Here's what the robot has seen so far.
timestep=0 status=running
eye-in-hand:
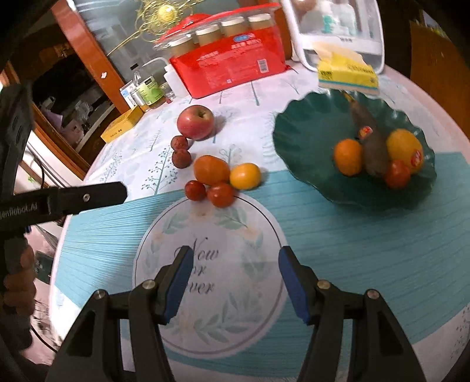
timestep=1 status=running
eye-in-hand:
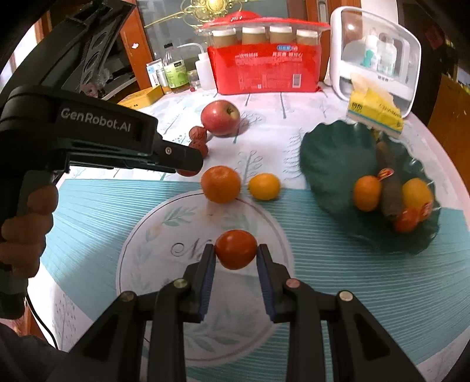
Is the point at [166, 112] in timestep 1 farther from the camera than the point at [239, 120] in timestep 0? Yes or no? yes
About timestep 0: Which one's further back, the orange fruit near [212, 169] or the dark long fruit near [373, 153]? orange fruit
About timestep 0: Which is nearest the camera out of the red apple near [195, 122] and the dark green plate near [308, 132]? dark green plate
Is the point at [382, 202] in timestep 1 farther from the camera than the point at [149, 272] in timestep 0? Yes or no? no
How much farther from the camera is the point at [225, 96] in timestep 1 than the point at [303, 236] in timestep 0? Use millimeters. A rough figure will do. 260
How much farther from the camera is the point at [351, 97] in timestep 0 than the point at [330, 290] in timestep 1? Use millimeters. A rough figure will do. 48
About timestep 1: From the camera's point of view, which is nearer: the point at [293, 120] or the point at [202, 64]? point at [293, 120]
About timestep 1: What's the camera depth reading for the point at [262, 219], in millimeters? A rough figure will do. 194
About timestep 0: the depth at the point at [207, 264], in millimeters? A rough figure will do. 182
